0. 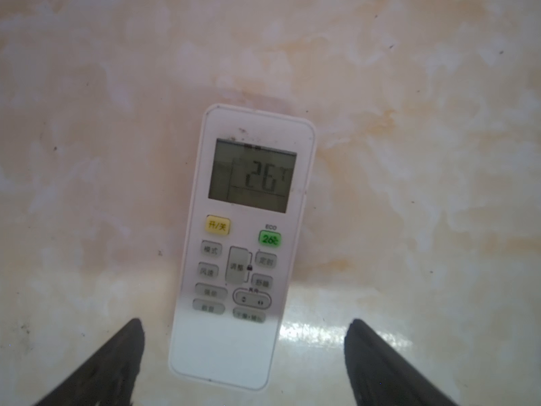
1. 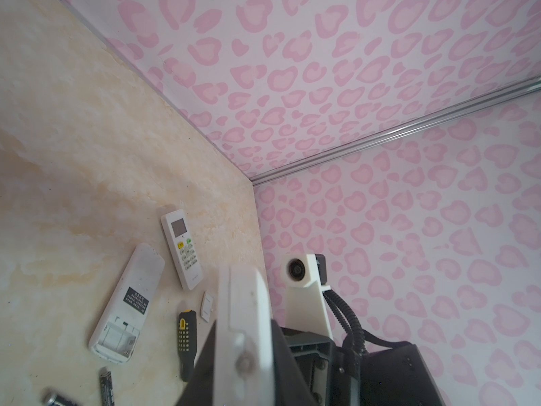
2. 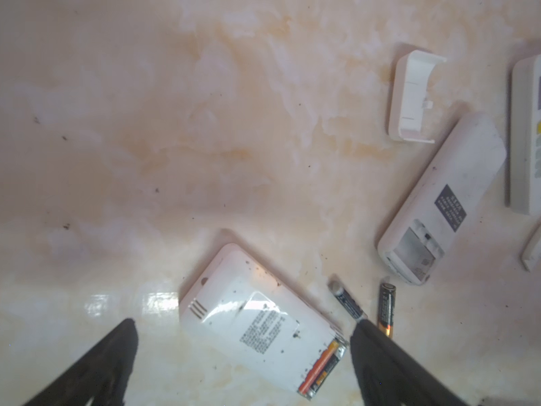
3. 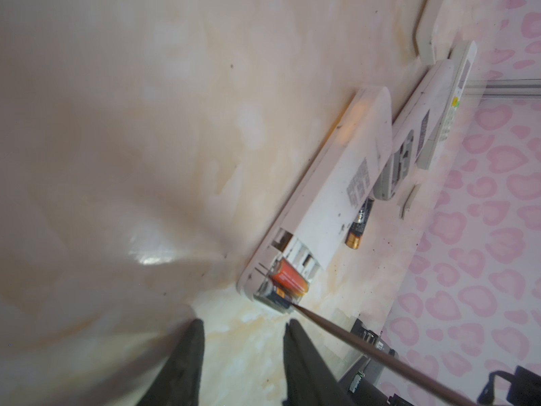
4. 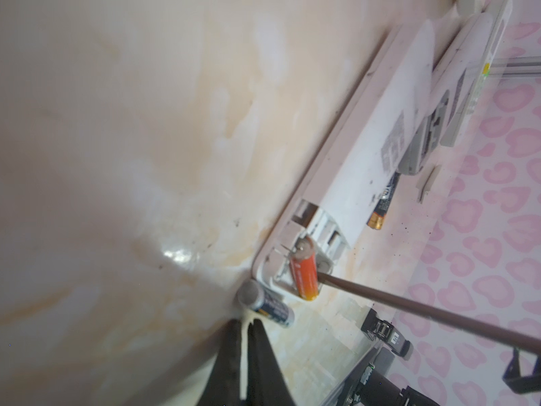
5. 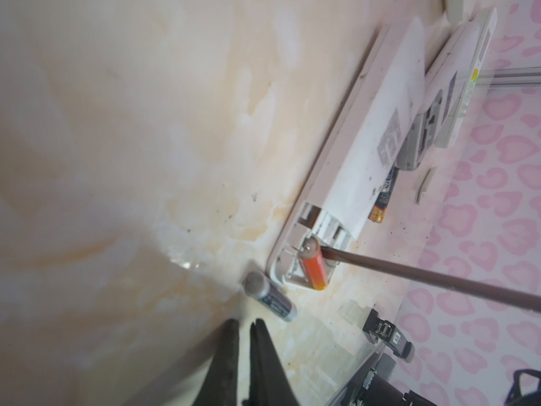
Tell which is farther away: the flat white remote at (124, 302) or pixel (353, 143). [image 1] pixel (353, 143)
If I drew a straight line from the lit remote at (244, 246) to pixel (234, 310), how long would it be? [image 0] 3.2cm
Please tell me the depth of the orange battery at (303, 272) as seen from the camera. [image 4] 9.4cm
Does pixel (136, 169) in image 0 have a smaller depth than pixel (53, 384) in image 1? yes
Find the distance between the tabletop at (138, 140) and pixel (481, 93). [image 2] 27.3cm
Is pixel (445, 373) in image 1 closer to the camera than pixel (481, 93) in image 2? no
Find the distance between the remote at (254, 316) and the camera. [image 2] 14.2cm
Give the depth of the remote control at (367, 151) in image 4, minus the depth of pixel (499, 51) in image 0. -2.6cm
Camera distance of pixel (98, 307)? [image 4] 4.9cm
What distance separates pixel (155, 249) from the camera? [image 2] 12.4cm
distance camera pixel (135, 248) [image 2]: 11.9cm
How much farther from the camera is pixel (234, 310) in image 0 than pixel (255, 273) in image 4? 2.5cm
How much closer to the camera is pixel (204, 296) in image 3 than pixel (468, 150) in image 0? 3.6cm
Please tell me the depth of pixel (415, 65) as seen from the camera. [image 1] 62.4cm
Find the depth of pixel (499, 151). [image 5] 70.1cm
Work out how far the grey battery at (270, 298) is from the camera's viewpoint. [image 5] 9.6cm
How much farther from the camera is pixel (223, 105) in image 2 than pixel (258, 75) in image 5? 5.9cm
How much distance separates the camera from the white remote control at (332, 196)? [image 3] 11.9cm
